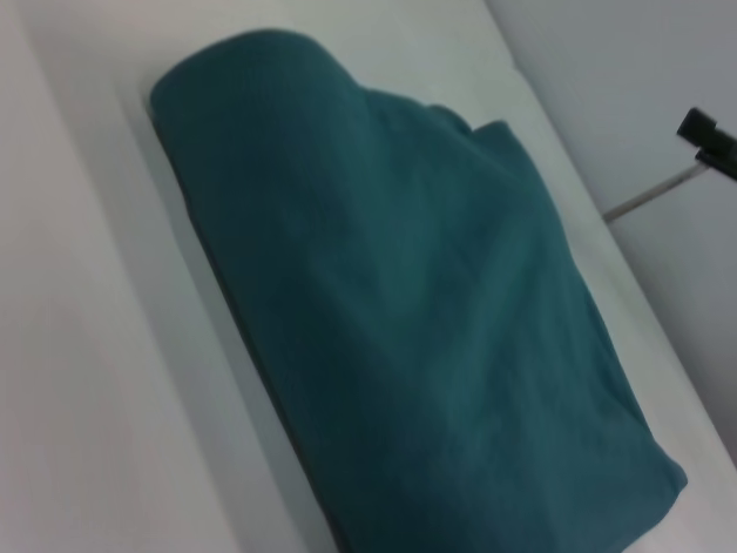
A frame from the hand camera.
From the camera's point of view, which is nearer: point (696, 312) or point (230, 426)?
Point (230, 426).
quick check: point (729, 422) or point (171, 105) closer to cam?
Point (171, 105).
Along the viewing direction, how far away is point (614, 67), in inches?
About 29.3 inches.
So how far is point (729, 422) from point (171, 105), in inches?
About 25.9 inches.
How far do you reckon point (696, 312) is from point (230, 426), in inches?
About 24.7 inches.
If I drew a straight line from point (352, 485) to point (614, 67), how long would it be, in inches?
About 25.7 inches.
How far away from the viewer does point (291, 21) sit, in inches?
About 14.6 inches.
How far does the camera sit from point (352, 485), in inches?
About 8.4 inches.
